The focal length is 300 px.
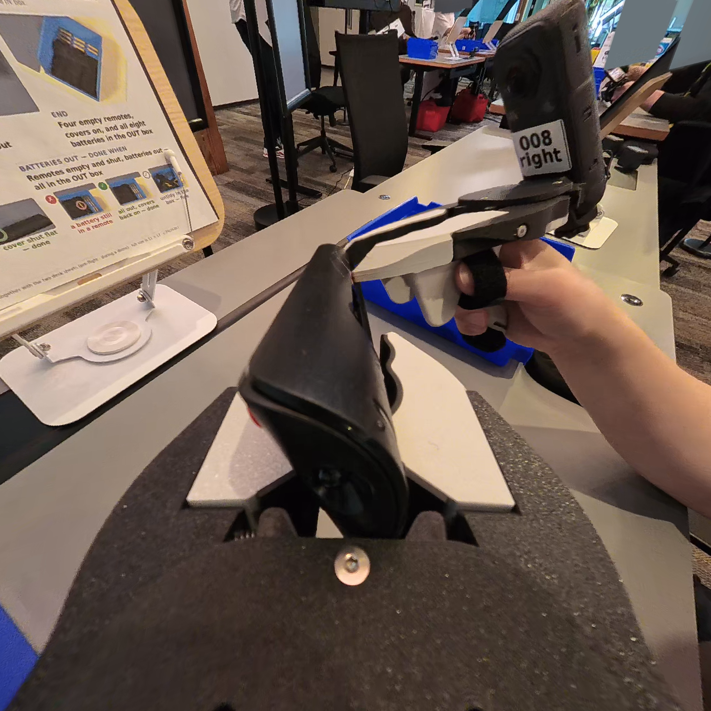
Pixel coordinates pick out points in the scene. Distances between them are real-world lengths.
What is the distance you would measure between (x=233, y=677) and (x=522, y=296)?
211 mm

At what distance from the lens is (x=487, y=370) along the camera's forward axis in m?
0.420

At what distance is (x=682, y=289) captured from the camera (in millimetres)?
1843

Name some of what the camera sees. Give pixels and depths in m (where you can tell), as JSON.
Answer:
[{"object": "black remote", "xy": [323, 384], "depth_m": 0.051}, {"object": "blue bin", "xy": [415, 315]}]

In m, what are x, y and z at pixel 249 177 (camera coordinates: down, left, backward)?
(-1.609, 0.957, -2.691)

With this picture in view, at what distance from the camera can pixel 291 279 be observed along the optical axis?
1.762 ft

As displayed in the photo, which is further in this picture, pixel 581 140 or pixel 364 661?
pixel 581 140

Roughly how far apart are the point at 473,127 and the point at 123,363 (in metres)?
5.428

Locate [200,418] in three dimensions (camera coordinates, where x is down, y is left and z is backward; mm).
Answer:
(17, 42, -82)

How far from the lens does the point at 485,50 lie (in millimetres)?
3781

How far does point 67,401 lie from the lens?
0.346 meters

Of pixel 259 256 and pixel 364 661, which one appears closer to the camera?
pixel 364 661

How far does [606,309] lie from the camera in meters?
0.201

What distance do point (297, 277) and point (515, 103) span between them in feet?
1.352

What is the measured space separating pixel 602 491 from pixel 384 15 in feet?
10.903

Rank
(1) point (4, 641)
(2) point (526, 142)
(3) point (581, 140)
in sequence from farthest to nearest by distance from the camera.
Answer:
(1) point (4, 641) > (2) point (526, 142) > (3) point (581, 140)

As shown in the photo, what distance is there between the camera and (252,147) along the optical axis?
324.3 centimetres

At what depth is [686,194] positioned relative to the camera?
1379 mm
